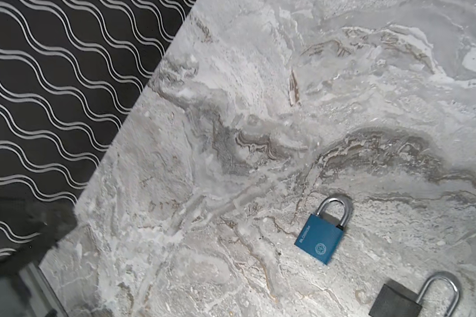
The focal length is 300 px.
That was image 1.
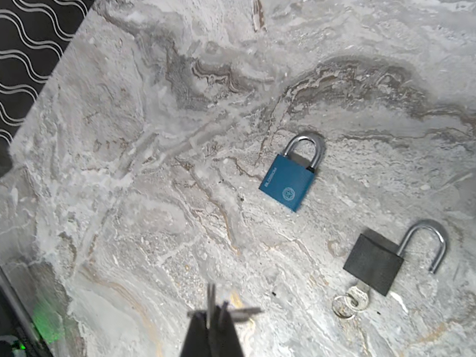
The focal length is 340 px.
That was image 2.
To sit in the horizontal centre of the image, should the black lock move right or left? left
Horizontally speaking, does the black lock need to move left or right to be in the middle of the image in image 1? left
